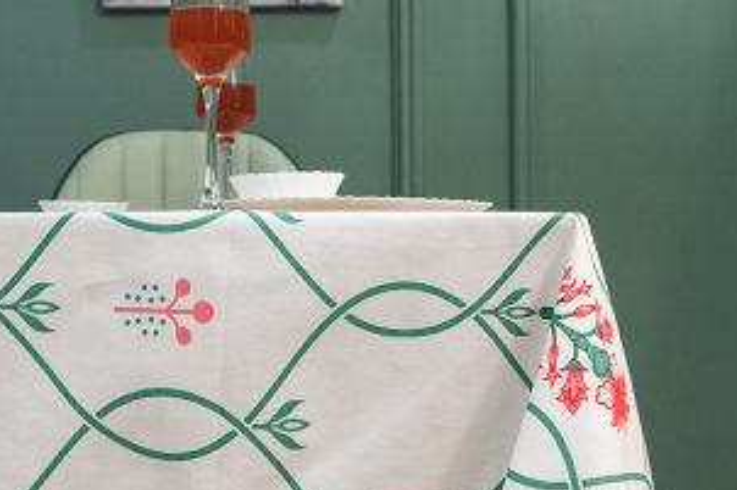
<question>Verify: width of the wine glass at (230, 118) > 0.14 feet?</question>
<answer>yes</answer>
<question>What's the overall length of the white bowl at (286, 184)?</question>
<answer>0.4 feet</answer>
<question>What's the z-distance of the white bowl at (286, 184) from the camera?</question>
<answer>8.1 feet</answer>
